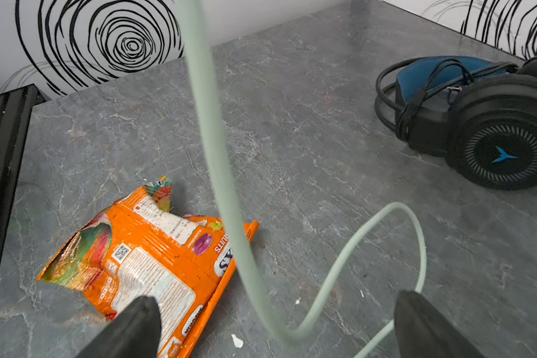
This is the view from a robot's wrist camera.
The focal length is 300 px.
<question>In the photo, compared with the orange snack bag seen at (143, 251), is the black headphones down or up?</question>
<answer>up</answer>
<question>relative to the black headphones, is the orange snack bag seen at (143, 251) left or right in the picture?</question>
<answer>left</answer>
